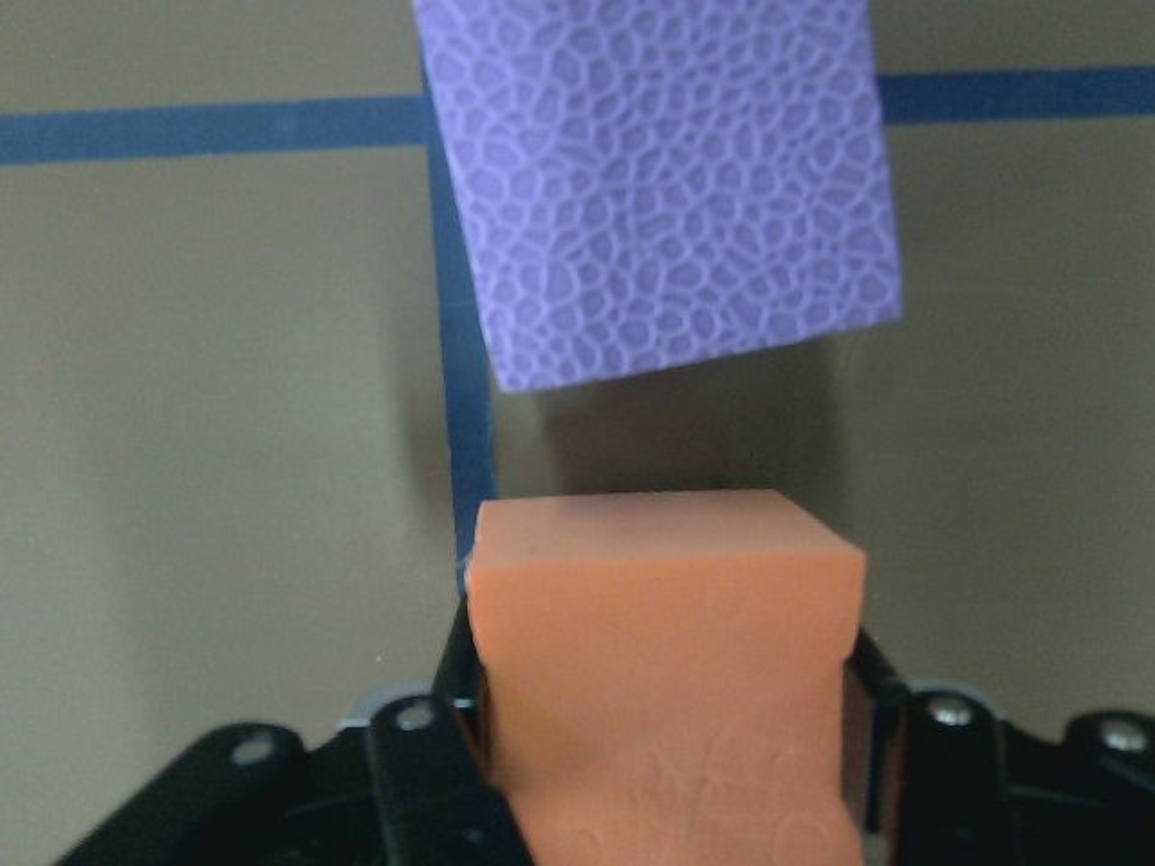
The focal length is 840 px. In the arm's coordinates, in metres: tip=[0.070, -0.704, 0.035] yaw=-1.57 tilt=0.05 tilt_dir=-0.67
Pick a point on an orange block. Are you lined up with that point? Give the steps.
Orange block: pixel (668, 614)
Going straight down, the gripper lands at: (653, 635)
Gap right in the image ≈ 0.000 m
Gap up in the image ≈ 0.015 m
Image right, in the arm's axes = (cos(yaw), sin(yaw)) = (cos(-1.57), sin(-1.57)) = (0.001, -1.000)
Image up, in the arm's axes = (-sin(yaw), cos(yaw)) = (1.000, 0.001)
Move = gap right · image right + gap up · image up = 0.000 · (0.001, -1.000) + 0.015 · (1.000, 0.001) = (0.015, 0.000) m
New position = tip + move = (0.070, -0.704) + (0.015, 0.000) = (0.085, -0.704) m
Distance to move = √(0.015² + 0.000²) = 0.015 m
Lined up (within 0.02 m)? 0.015 < 0.02, so yes
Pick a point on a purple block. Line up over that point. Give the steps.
Purple block: pixel (661, 179)
Going straight down, the gripper lands at: (653, 635)
Gap right in the image ≈ -0.001 m
Gap up in the image ≈ 0.079 m
Image right, in the arm's axes = (cos(yaw), sin(yaw)) = (cos(-1.57), sin(-1.57)) = (0.001, -1.000)
Image up, in the arm's axes = (-sin(yaw), cos(yaw)) = (1.000, 0.001)
Move = gap right · image right + gap up · image up = -0.001 · (0.001, -1.000) + 0.079 · (1.000, 0.001) = (0.079, 0.001) m
New position = tip + move = (0.070, -0.704) + (0.079, 0.001) = (0.149, -0.703) m
Distance to move = √(0.079² + 0.001²) = 0.079 m
Lined up to begin with (within 0.02 m)? 0.079 ≥ 0.02, so no
